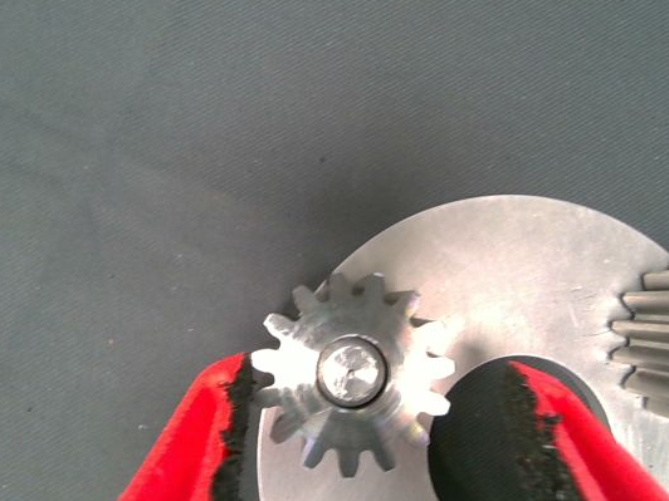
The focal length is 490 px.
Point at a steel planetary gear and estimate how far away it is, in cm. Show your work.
Position in the image: (353, 367)
Edge pixels: (257, 402), (443, 347)
Span in pixels = sqrt((443 - 257)^2 + (402 - 347)^2) = 194 px
Actual span ≈ 3.8 cm
Depth = focal length * actual span / span in pixels = 490 * 3.8 / 194 = 9.6 cm
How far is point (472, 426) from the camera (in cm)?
12.8
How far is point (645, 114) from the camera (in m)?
0.141
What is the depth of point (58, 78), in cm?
12.7
